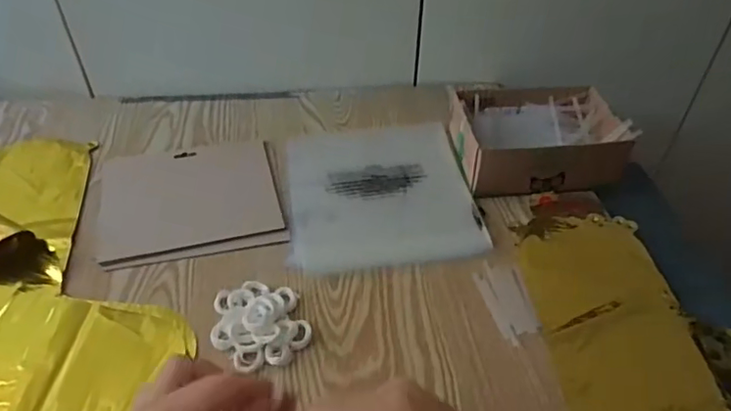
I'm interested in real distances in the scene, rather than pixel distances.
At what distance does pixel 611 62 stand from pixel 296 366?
79.6 centimetres

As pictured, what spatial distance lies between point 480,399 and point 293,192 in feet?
1.03

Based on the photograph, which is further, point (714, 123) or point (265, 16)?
point (714, 123)

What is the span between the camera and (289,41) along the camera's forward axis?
2.636 ft

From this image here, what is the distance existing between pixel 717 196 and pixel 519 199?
0.54 meters

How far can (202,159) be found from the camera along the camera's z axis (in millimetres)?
707

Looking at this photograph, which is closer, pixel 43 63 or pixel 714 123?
pixel 714 123

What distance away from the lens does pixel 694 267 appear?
1.03m

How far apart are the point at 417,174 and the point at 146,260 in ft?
1.06

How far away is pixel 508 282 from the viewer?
57.1cm

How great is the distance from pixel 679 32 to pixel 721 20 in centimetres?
6.1

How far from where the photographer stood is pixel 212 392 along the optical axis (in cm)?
26.7

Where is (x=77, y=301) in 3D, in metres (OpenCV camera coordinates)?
(-0.277, 0.093, 0.545)

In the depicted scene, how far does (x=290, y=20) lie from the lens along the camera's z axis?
2.573 ft

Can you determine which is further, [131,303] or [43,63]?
[43,63]

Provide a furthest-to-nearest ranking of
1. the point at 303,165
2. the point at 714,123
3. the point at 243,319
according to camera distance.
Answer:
the point at 714,123, the point at 303,165, the point at 243,319

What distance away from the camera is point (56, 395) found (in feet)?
1.56

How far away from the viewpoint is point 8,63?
1039 millimetres

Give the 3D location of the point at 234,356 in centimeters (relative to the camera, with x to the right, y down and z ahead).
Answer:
(-11.6, 13.4, 50.1)

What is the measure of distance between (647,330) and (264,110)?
1.798 ft

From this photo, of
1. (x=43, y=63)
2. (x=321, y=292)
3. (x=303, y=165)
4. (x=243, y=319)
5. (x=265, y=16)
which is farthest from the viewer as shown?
(x=43, y=63)

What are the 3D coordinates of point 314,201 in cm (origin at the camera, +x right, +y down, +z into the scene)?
(-5.9, -0.5, 65.2)

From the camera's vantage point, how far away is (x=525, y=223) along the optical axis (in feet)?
2.10
